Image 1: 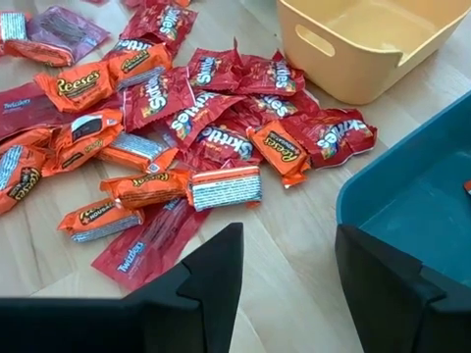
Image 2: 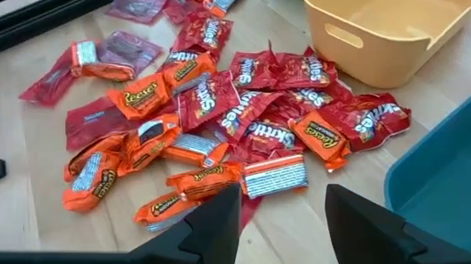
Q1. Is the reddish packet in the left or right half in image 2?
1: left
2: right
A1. 2

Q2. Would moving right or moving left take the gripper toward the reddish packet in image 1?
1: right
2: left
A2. 2

